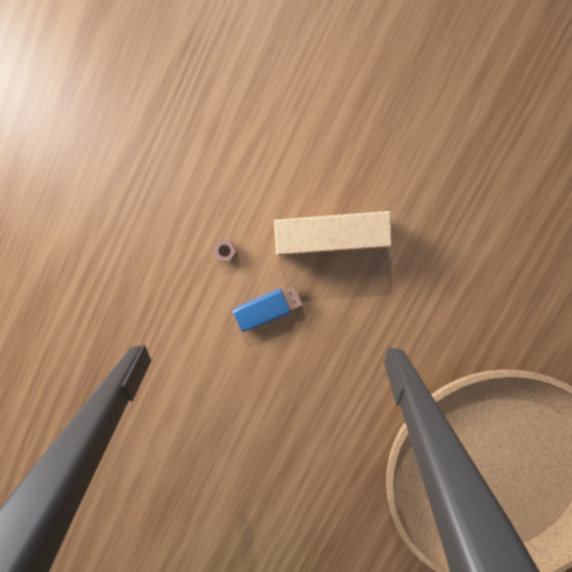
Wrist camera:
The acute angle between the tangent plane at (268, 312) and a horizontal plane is 0°.
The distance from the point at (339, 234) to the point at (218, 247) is 8.0 centimetres.
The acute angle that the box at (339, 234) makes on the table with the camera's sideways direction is 4°.
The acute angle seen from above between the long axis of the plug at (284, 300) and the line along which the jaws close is 24°.
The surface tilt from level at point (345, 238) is 0°.
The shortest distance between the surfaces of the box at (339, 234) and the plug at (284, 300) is 2.1 centimetres.
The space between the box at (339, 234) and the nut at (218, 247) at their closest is 2.8 centimetres.
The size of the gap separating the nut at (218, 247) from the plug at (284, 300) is 3.0 centimetres.
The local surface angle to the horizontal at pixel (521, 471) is 0°.
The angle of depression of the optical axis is 84°.
